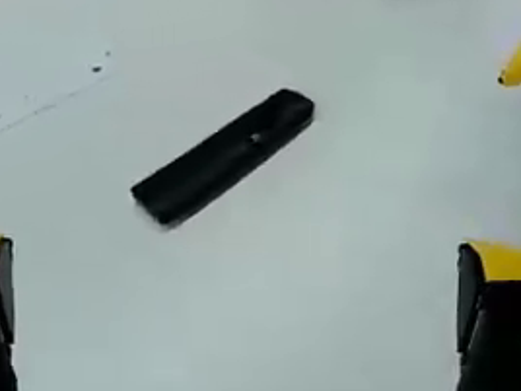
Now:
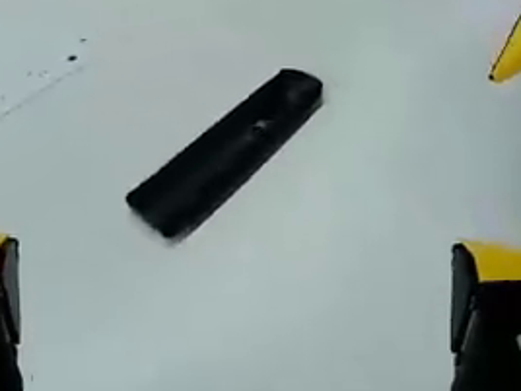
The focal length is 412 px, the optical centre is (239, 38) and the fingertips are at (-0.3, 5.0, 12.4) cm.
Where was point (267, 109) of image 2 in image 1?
[263, 124]
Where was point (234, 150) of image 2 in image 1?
[229, 157]
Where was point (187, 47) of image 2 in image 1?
[201, 65]
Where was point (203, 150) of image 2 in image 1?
[202, 155]
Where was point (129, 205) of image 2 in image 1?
[134, 196]
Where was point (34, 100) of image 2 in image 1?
[63, 102]
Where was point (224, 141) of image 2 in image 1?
[221, 149]
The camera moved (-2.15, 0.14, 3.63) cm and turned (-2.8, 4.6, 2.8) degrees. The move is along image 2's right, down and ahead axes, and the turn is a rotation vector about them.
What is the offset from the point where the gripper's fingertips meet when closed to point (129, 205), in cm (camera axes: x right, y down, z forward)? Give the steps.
In image 1: (134, 196)
Lens distortion: significant, but it mostly cancels in the depth
Without the rotation = (134, 196) rotated by (2.8, -4.6, -2.8) degrees = (108, 182)
Disparity in y = 182 - 205 = -23 px
Pixels from centre = 182 - 38 = 144 px
Depth = (focal length * move down - pixels from centre * move ahead) / disparity = (412 * 0.14 - 144 * 3.63) / (-23) = (57.68 - 522.72) / (-23) = -465.04 / (-23) = 20.2 cm
Right of the camera ~ -5.9 cm
Down from the camera ~ 8.9 cm
Offset = (right, down, depth) - fingertips = (-5.9, 8.9, 20.2) - (-0.3, 5.0, 12.4) = (-5.6, 3.9, 7.8) cm
If I closed now, would that point be between the fingertips? no
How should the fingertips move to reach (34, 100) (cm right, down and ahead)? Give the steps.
In image 1: (63, 102)
Lens distortion: too large to triangulate
Depth ~ 32.2 cm
Right of the camera ~ -17.7 cm
Down from the camera ~ 5.3 cm
Offset = (right, down, depth) - fingertips = (-17.7, 5.3, 32.2) - (-0.3, 5.0, 12.4) = (-17.4, 0.3, 19.8) cm
If I closed now, would that point be between the fingertips? no
